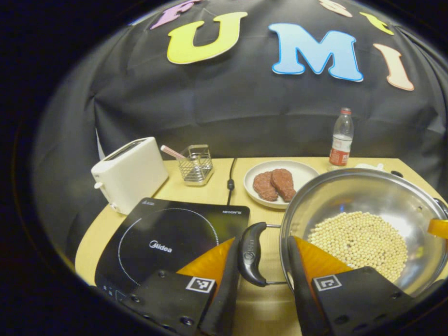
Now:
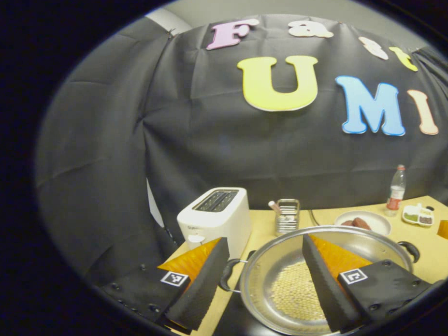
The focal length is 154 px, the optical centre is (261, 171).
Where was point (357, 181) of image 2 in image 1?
[293, 128]
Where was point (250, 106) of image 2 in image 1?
[171, 63]
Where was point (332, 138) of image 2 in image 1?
[259, 80]
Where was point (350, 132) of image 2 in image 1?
[282, 72]
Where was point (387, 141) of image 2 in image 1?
[337, 86]
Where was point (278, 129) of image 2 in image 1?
[195, 77]
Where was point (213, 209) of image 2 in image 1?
[116, 157]
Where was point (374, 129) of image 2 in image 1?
[317, 71]
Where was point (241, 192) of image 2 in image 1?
[147, 140]
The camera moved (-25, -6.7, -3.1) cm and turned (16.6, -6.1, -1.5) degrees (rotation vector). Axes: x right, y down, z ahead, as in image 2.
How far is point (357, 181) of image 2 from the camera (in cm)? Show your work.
Match in image 1: (293, 128)
Lens distortion: too large to triangulate
Depth ≈ 60.2 cm
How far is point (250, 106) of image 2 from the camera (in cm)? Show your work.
Match in image 1: (171, 63)
Lens distortion: too large to triangulate
Depth ≈ 56.0 cm
